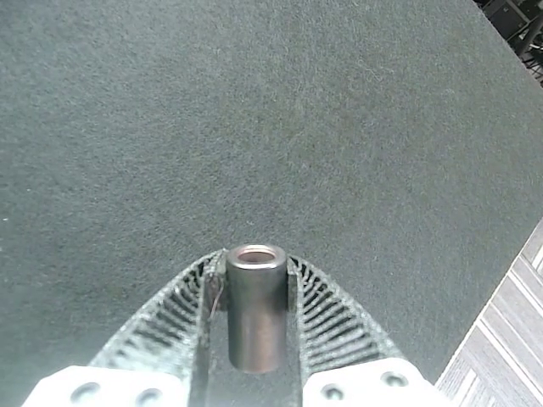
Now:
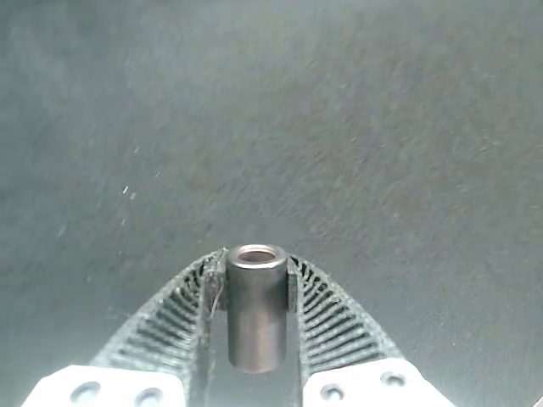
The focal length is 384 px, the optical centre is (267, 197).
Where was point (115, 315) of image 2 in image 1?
[18, 346]
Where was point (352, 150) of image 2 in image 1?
[244, 112]
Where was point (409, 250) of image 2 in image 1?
[326, 196]
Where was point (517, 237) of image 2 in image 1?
[431, 156]
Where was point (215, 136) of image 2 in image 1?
[87, 132]
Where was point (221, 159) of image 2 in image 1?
[100, 155]
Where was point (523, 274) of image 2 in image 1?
[445, 189]
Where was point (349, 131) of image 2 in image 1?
[237, 92]
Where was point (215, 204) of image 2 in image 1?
[104, 204]
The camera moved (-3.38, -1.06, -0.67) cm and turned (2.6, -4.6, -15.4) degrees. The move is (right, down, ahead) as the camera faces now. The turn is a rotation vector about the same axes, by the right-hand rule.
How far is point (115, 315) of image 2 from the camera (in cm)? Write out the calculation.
Match in image 1: (18, 346)
Lens distortion: small
Corrected for the turn = (18, 346) rotated by (-2.6, 4.6, 15.4) degrees = (25, 293)
Shift in x = 25 - 115 = -90 px
Pixels from centre = 25 - 267 = -242 px
Depth = (focal length * move right - pixels from centre * move ahead) / shift = (384 * (-3.38) - (-242) * (-0.67)) / (-90) = (-1297.92 - 162.14) / (-90) = -1460.06 / (-90) = 16.2 cm
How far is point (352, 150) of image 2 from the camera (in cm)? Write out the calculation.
Match in image 1: (244, 112)
Lens distortion: small
Corrected for the turn = (244, 112) rotated by (-2.6, 4.6, 15.4) degrees = (295, 131)
Shift in x = 295 - 352 = -57 px
Pixels from centre = 295 - 267 = 28 px
Depth = (focal length * move right - pixels from centre * move ahead) / shift = (384 * (-3.38) - 28 * (-0.67)) / (-57) = (-1297.92 - (-18.76)) / (-57) = -1279.16 / (-57) = 22.4 cm
